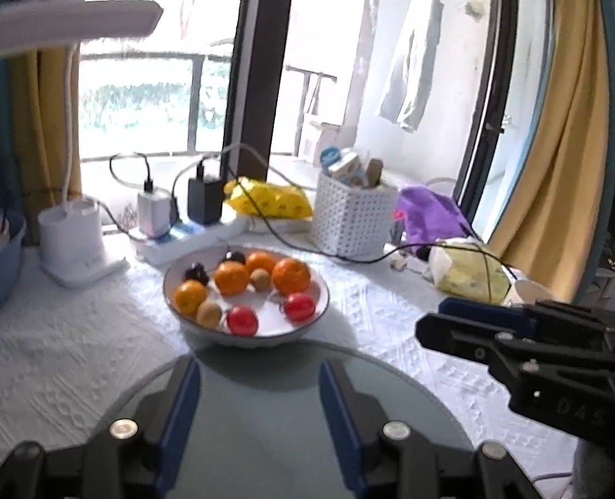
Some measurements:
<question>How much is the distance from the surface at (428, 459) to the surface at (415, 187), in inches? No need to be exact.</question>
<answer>24 inches</answer>
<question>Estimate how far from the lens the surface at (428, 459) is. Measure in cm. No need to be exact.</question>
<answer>7 centimetres</answer>
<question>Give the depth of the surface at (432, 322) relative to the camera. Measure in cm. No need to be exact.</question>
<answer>16 centimetres</answer>
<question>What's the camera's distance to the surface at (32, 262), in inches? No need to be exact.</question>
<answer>13 inches</answer>
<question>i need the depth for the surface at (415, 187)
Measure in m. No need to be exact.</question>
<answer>0.62 metres</answer>
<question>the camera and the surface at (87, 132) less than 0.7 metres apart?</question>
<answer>No</answer>
